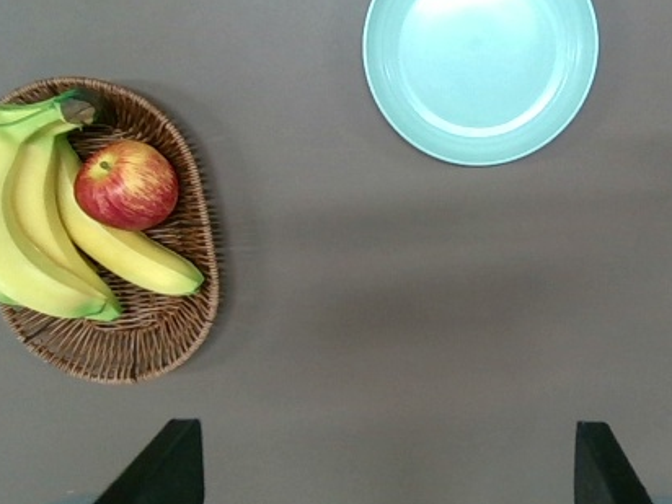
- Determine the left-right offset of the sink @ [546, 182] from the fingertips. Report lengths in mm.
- not found
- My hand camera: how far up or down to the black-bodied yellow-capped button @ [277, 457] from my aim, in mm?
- not in the image
